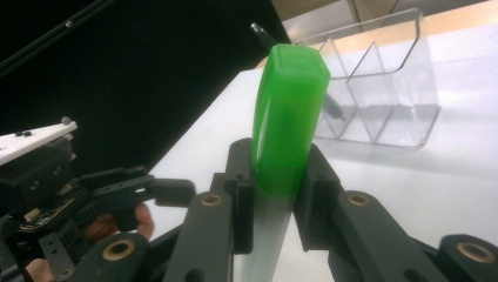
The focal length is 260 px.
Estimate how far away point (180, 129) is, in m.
1.27
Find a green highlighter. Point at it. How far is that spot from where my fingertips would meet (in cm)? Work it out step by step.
Where the fingertips would meet: pixel (268, 156), depth ≈ 11.2 cm
Green highlighter: pixel (296, 74), depth ≈ 6.9 cm
Ahead = object depth - fingertip depth = 6.9 - 11.2 = -4.3 cm
Right of the fingertips ≈ 0.4 cm
Down from the fingertips ≈ -2.4 cm
Total distance = √(ahead² + right² + down²) = √((-4.3)² + 0.4² + (-2.4)²) = 4.9 cm
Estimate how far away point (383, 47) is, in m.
0.23
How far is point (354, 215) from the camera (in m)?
0.07
